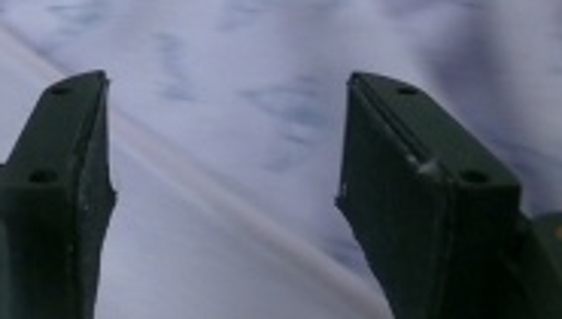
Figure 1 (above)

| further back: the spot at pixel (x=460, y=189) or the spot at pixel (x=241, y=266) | the spot at pixel (x=241, y=266) |
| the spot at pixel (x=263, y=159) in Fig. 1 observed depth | 189 mm |
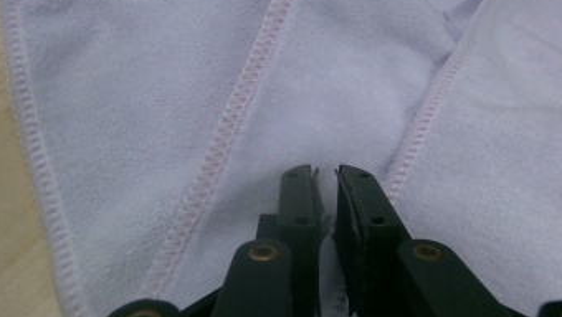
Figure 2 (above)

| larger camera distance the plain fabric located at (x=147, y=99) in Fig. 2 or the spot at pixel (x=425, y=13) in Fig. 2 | the spot at pixel (x=425, y=13) in Fig. 2 |
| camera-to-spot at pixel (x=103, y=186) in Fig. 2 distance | 92 mm |
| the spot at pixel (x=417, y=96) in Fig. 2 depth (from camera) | 149 mm |
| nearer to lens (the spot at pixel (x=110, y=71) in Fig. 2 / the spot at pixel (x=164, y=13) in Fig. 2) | the spot at pixel (x=110, y=71) in Fig. 2 |
